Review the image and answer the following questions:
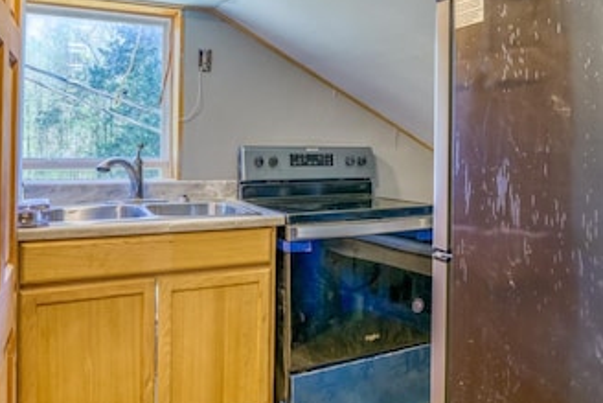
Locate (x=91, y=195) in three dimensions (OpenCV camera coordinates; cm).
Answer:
(-98, -4, 254)

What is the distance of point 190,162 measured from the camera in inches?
108

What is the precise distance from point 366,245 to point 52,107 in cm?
160

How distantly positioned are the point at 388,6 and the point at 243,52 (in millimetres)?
1054

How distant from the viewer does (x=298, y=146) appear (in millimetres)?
2941

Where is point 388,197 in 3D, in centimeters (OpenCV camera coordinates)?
(52, -4, 317)

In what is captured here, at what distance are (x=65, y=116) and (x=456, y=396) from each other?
7.12 feet

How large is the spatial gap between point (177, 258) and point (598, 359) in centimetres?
154

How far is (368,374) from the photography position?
2.38 meters

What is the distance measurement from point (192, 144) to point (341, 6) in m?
1.07

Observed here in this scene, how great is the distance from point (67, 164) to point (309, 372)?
147cm

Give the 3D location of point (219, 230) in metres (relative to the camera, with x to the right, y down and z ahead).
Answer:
(-0.32, 0.10, 2.14)

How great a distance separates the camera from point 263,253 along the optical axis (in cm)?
224

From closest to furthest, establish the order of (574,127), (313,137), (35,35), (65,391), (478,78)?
(574,127), (478,78), (65,391), (35,35), (313,137)

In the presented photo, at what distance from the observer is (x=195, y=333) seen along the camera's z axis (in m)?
2.16

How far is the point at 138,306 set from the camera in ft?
6.68

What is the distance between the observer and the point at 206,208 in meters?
2.70

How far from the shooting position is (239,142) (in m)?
2.83

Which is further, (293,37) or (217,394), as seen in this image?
(293,37)

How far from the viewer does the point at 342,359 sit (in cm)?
235

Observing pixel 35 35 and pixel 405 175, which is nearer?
pixel 35 35

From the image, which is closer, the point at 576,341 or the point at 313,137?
the point at 576,341

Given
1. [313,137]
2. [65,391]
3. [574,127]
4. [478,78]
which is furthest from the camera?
[313,137]
